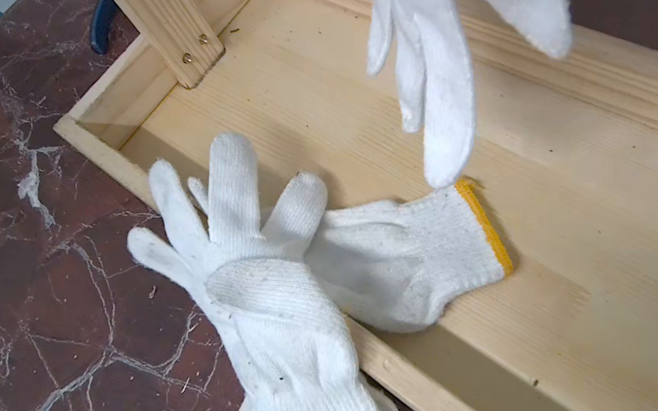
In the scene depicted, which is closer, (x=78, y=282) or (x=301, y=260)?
(x=301, y=260)

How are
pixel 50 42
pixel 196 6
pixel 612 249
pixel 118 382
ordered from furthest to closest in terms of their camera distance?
pixel 50 42, pixel 196 6, pixel 118 382, pixel 612 249

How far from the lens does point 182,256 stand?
0.33 metres

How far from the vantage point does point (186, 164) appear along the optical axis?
1.383 feet

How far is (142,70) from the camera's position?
432mm

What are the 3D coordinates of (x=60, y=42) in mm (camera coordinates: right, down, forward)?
(-278, -160, 550)

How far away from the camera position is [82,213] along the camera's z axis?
43.9 centimetres

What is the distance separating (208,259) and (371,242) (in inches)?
4.00

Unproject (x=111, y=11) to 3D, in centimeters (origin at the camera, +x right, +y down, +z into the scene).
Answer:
(-22.1, -18.7, 53.8)

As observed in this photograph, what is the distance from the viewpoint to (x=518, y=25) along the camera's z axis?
168 millimetres

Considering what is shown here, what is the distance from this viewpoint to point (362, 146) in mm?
379

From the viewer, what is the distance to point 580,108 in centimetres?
33.8

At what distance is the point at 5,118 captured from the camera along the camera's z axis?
0.52 metres

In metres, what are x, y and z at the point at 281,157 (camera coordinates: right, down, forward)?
(-0.035, -0.036, 0.396)

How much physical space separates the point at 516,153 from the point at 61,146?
0.40 metres

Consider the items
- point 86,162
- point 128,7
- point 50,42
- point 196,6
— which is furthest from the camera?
point 50,42

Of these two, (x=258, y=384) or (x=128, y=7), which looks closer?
(x=258, y=384)

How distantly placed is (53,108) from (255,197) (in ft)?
0.96

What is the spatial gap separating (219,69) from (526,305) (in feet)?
1.04

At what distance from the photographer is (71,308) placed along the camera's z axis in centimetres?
40.1

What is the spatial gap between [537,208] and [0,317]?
40.7 centimetres

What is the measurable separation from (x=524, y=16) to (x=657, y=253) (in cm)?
19.6

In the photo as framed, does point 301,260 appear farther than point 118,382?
No
